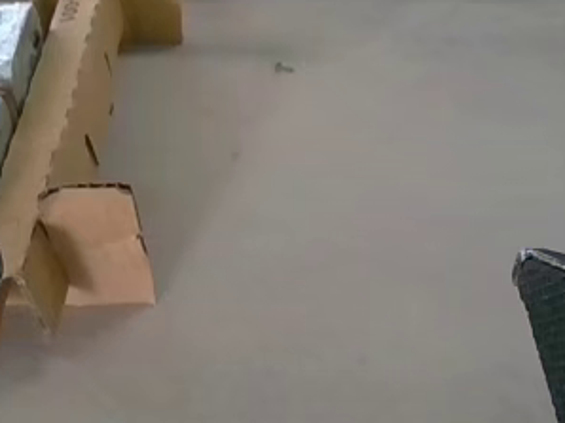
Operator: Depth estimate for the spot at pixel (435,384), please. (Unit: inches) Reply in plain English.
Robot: Relative to the camera, the spot at pixel (435,384) sits at a depth of 7.5 inches.
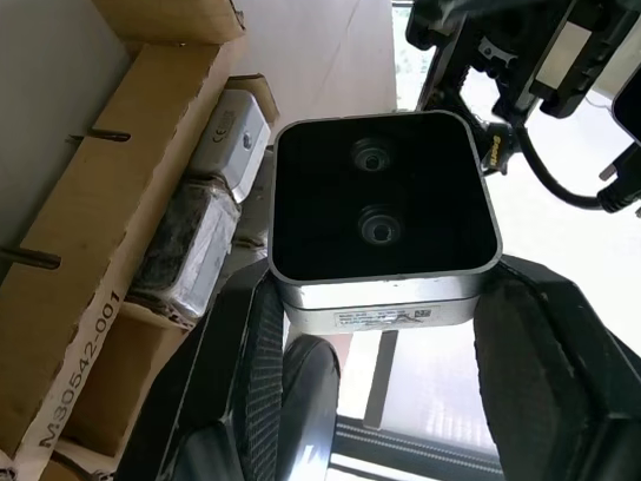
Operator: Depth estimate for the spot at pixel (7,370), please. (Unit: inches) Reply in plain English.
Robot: Relative to the camera, the spot at pixel (7,370) sits at a depth of 4.7 inches.
